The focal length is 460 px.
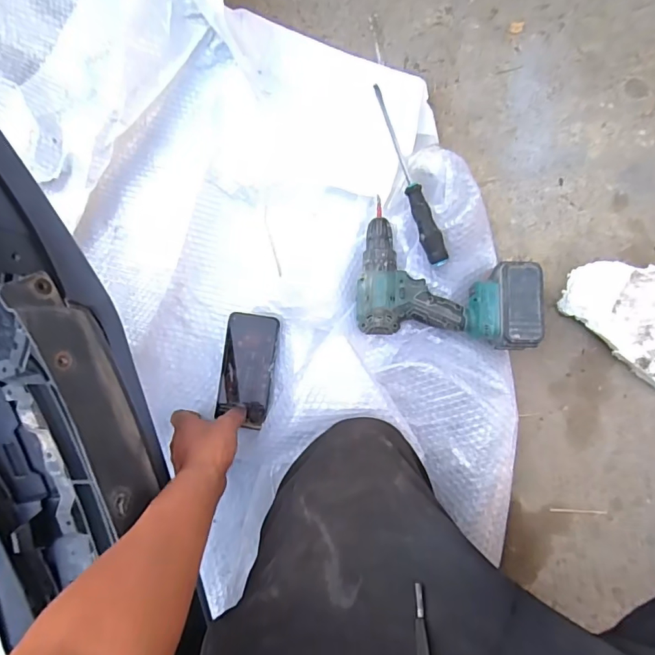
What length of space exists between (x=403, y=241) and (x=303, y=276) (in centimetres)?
15.3

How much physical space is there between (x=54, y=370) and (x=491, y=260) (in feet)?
1.852

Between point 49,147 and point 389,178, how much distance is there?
523 millimetres

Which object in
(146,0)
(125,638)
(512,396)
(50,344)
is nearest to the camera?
(125,638)

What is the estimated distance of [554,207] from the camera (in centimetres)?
68.6

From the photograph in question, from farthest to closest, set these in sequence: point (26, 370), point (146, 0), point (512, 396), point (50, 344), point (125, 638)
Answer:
point (146, 0), point (512, 396), point (26, 370), point (50, 344), point (125, 638)

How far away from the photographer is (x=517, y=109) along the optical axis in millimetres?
704

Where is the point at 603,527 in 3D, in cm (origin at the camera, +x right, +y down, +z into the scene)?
(37.7, 27.3, 63.4)

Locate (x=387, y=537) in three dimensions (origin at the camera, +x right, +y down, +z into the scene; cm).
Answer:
(5.9, 20.5, 45.3)

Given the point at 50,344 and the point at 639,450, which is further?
the point at 639,450

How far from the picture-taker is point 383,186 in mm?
680

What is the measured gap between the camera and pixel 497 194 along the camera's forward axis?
0.694m

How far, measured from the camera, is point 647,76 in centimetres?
69.6

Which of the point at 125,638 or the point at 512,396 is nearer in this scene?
the point at 125,638

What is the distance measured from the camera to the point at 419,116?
0.654 m

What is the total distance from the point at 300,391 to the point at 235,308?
167 mm

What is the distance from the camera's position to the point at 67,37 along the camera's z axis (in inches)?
29.33

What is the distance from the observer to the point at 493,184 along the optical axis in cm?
69.7

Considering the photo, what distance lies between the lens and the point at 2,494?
0.635 metres

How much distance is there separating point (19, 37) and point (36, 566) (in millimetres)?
817

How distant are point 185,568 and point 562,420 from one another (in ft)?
1.711

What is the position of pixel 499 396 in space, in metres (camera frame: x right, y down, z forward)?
(0.232, 0.093, 0.626)

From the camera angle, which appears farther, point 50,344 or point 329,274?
point 329,274
